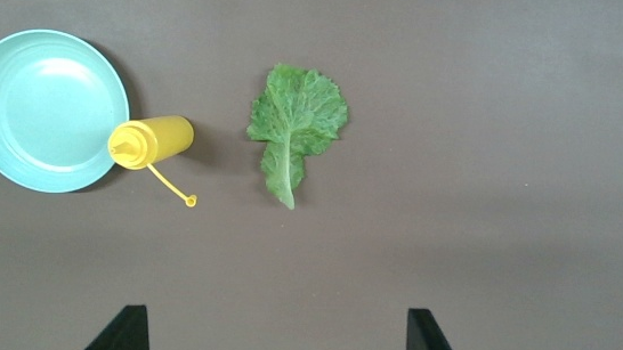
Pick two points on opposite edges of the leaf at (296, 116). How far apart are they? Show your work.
Actual size ~ 13.7 cm
Edge pixels: (263, 170), (322, 75)
Apparent size = sqrt((322 - 263)**2 + (170 - 75)**2) = 112 px
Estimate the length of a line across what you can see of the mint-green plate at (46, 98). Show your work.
Actual size ~ 19.7 cm
Edge pixels: (20, 184), (70, 36)
Apparent size = sqrt((70 - 20)**2 + (184 - 36)**2) = 156 px
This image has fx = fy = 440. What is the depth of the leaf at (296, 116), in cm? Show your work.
Depth = focal length * actual size / apparent size = 440 * 13.7 / 112 = 53.8 cm
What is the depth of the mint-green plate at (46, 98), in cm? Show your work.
Depth = focal length * actual size / apparent size = 440 * 19.7 / 156 = 55.6 cm
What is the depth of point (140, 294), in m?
0.594
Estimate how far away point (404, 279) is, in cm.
58.8
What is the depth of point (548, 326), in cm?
59.6
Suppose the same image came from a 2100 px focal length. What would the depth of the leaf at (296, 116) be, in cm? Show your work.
Depth = focal length * actual size / apparent size = 2100 * 13.7 / 112 = 256.9 cm
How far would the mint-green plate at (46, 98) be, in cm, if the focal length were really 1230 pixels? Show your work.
Depth = focal length * actual size / apparent size = 1230 * 19.7 / 156 = 155.3 cm
